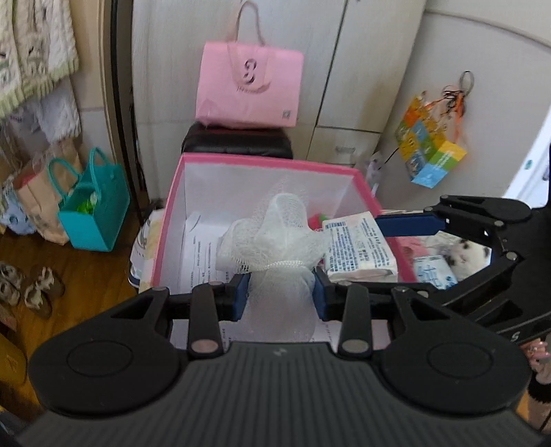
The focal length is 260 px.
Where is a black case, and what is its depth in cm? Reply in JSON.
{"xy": [217, 140], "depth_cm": 74.9}
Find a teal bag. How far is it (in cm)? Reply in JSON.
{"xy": [94, 231], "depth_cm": 68.8}
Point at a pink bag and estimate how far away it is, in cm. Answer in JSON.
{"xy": [249, 86], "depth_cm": 70.5}
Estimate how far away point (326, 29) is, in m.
0.710
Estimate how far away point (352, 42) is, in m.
0.755
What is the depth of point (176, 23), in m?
0.594
